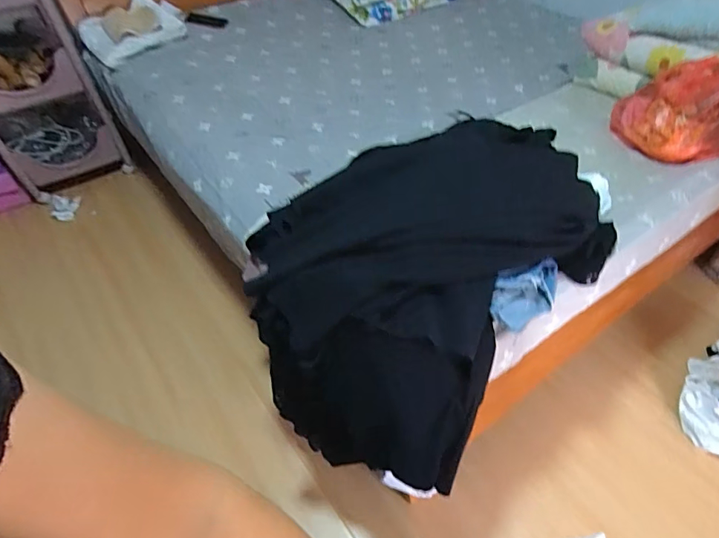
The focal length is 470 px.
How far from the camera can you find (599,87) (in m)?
1.455

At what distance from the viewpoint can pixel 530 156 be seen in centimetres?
100.3

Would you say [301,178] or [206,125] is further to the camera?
[206,125]

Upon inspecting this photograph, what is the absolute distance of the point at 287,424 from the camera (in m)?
1.366

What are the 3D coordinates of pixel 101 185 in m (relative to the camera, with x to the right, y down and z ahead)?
(-1.144, -0.360, 2.334)

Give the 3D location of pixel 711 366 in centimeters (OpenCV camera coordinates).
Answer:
(100.4, 27.7, 118.9)

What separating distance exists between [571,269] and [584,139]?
0.575 meters

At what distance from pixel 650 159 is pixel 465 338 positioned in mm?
841

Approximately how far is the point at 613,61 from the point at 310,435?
1.398m

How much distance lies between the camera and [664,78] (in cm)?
121.0

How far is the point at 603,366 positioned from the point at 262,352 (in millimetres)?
1004

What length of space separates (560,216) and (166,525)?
0.836 metres

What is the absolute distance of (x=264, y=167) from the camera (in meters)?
1.423

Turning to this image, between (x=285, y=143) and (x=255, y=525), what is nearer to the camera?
(x=255, y=525)

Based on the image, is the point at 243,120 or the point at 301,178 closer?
the point at 301,178

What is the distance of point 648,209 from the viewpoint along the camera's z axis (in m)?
1.017

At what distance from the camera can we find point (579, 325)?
3.552ft

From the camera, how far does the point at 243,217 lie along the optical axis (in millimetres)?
1308

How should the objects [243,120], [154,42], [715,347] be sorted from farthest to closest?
[154,42] > [243,120] > [715,347]

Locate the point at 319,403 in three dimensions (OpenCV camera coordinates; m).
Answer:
(-0.077, 0.270, 0.927)

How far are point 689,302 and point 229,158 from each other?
4.923ft

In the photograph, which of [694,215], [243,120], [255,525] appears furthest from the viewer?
[243,120]

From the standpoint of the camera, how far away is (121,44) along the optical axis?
7.031ft
